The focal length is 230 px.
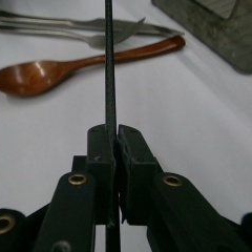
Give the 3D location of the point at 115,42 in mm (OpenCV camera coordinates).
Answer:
(-12, -85, 234)

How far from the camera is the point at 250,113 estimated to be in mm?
186

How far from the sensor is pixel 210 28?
216 mm

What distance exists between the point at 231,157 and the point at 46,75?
6.23 inches

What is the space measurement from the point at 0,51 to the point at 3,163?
0.466 ft

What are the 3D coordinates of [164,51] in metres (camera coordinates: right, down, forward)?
(0.035, -0.070, 0.223)

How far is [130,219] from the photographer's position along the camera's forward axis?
0.075 m

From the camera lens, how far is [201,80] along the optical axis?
0.677ft

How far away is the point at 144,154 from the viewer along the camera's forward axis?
7.5 cm

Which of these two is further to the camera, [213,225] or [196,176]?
[196,176]

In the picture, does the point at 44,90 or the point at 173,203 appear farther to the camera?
the point at 44,90

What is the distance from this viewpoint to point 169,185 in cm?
6.7

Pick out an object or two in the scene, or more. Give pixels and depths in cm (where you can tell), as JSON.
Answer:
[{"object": "thin black chopstick", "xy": [109, 67]}, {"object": "brown wooden spoon", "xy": [40, 75], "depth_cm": 19.6}]

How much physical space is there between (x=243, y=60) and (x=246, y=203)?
115mm

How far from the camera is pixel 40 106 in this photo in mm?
191

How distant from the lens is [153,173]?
0.072 metres

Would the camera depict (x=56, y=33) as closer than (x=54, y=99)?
No

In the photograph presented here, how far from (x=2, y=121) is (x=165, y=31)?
179mm
